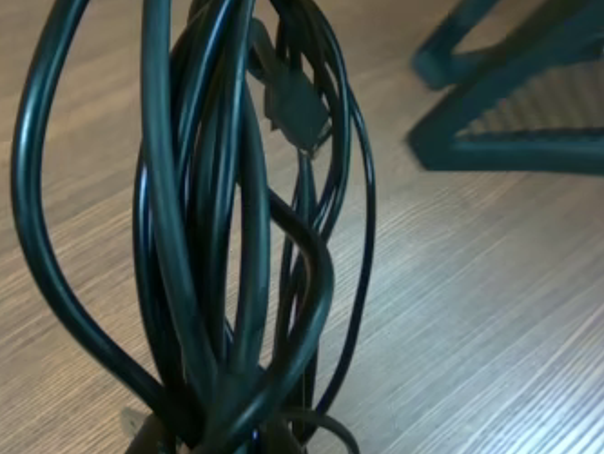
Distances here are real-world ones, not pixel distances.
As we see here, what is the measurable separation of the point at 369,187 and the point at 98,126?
0.20 m

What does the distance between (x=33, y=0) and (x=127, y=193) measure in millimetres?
154

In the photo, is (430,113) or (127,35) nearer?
(430,113)

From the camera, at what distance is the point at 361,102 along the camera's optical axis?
48.4cm

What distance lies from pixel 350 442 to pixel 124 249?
188 mm

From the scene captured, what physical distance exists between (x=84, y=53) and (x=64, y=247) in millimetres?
141

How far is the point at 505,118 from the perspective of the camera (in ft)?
0.60

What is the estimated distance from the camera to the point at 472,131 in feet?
0.61

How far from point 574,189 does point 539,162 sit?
1.345 feet

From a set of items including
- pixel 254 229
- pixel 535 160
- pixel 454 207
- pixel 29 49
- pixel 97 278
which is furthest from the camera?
pixel 454 207

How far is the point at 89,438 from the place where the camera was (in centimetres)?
31.7

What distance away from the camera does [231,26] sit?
0.09 metres

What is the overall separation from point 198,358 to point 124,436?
27.5 cm

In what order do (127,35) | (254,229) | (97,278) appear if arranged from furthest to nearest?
(127,35)
(97,278)
(254,229)

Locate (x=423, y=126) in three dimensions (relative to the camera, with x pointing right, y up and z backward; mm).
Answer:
(37, 31, -190)

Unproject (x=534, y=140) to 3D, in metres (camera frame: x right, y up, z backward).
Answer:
(0.065, 0.024, -0.179)

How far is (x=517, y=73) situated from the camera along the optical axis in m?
0.16

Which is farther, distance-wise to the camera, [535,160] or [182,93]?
[535,160]

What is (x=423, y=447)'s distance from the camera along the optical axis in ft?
1.33

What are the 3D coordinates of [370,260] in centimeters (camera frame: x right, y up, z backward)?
(4.8, -2.4, -43.8)

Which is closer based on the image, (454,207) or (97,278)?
(97,278)

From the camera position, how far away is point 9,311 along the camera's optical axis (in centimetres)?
31.9

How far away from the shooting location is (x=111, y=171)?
0.37 meters
